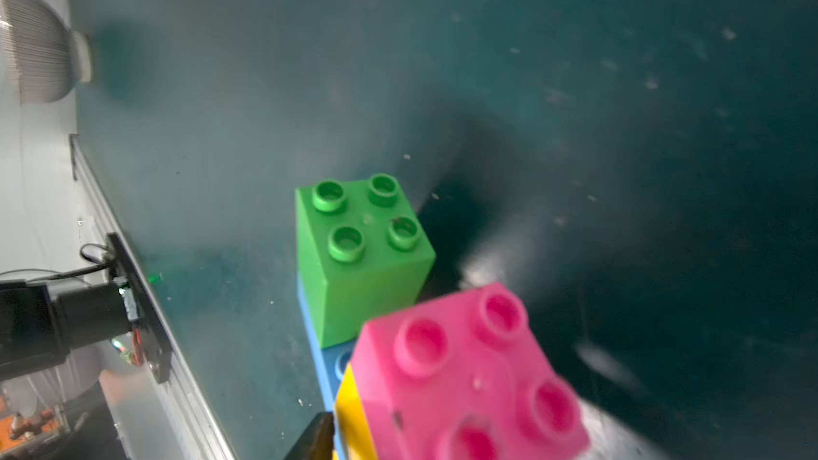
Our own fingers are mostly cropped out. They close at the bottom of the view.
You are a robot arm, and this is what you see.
Please give the horizontal and the vertical move that line up the jaws with the blue brick near (331, 374). Use cm.
=> left by 2.3 cm, then up by 1.0 cm
What is the distance that the fingertips are from the green brick near (366, 255)? Use cm.
=> 5.0 cm
For the TCP to reach the pink brick near (473, 414), what translation is needed in the TCP frame? Use cm.
=> right by 1.3 cm, then up by 3.6 cm, then back by 2.2 cm
Forward gap along the gripper's axis between gripper tips and the blue brick near (331, 374)? Use cm.
=> 1.2 cm
